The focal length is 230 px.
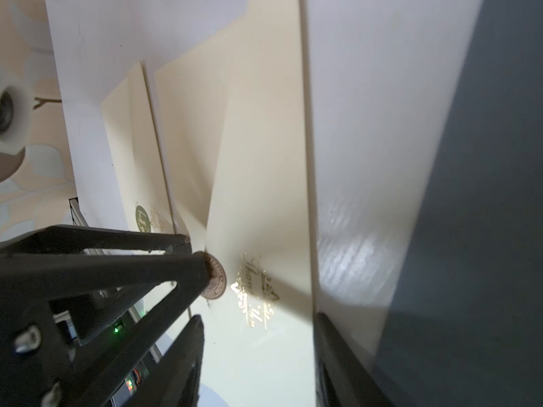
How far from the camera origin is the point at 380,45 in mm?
65

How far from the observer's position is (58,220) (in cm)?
46.1

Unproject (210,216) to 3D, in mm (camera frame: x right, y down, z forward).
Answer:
(-36, 7, 132)

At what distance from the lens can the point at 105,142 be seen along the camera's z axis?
241mm

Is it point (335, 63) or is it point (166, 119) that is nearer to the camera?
point (335, 63)

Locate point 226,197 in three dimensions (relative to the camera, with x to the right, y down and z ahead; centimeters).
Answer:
(-2.4, -0.3, 11.9)

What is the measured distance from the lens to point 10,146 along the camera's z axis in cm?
11.7

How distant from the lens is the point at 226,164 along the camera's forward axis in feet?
0.37

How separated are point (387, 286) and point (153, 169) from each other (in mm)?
169

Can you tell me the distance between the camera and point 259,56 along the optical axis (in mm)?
89

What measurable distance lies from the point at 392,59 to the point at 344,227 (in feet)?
0.16

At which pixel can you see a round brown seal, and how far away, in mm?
(216, 282), 144 mm

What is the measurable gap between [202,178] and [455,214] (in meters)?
0.11

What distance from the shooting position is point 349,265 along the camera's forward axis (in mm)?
86

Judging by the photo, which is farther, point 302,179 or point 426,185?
point 302,179

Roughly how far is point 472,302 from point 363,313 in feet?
0.10

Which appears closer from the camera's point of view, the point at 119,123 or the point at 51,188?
the point at 119,123

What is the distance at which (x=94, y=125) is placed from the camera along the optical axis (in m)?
0.25
